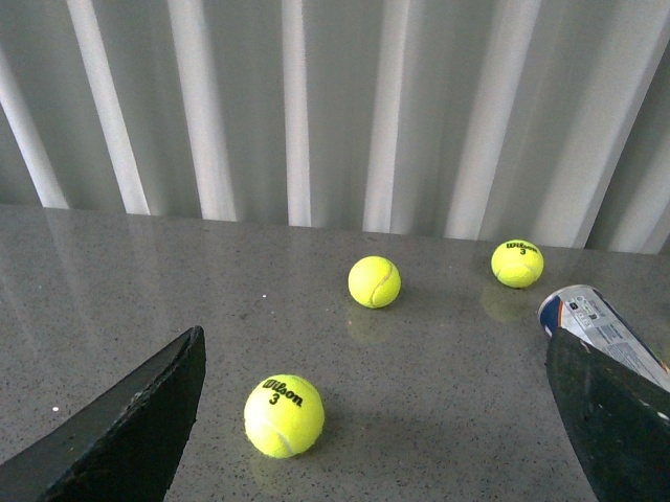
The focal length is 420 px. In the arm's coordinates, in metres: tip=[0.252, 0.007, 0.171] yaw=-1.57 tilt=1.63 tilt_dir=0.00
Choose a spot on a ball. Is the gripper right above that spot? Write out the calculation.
Ball: pixel (284, 415)
Where the gripper would land: below the image
Offset right in the image ~ -0.043 m
Offset up in the image ~ 0.159 m
Image right, in the arm's axes = (cos(yaw), sin(yaw)) = (cos(-1.57), sin(-1.57)) = (0.001, -1.000)
Image up, in the arm's axes = (-sin(yaw), cos(yaw)) = (1.000, 0.001)
Move = offset right * image right + offset up * image up = -0.043 * (0.001, -1.000) + 0.159 * (1.000, 0.001) = (0.159, 0.043) m
Target = tip + move = (0.252, 0.007) + (0.159, 0.043) = (0.411, 0.050) m
Length of the move = sqrt(0.159**2 + 0.043**2) = 0.165 m
Lined up (within 0.02 m)? 0.165 >= 0.02, so no
